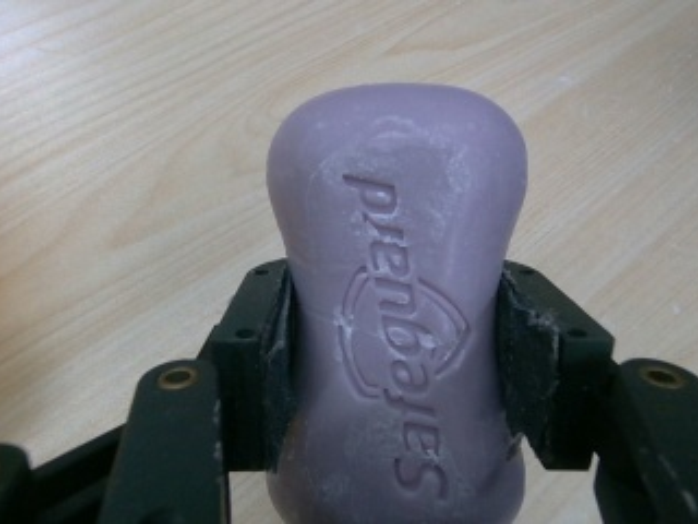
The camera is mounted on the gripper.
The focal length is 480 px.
1. Which sits closer to the camera, the surface at (439, 479) or the surface at (542, 84), in this frame?
The surface at (439, 479).
2. What's the camera's distance to the purple soap bar located at (398, 317)? A rough figure will do. Write numbers in words.
Three inches.
3. How far from the camera would you say the surface at (97, 204) is? A rough figure will do. Write numbers in words.
Eight inches.
4. From the camera's viewpoint, is the surface at (590, 123) closer in than the surface at (452, 258)? (yes/no)
No.
5. what is distance between the purple soap bar located at (398, 317) and the surface at (590, 123)
A rough figure will do. Write numbers in words.
Eight inches.
6. The surface at (452, 258) and the surface at (97, 204): distance? A rough figure will do. Write numbers in words.
Seven inches.
7. Depth reading at the surface at (465, 477)? A rough figure will do. Write numbers in words.
Three inches.
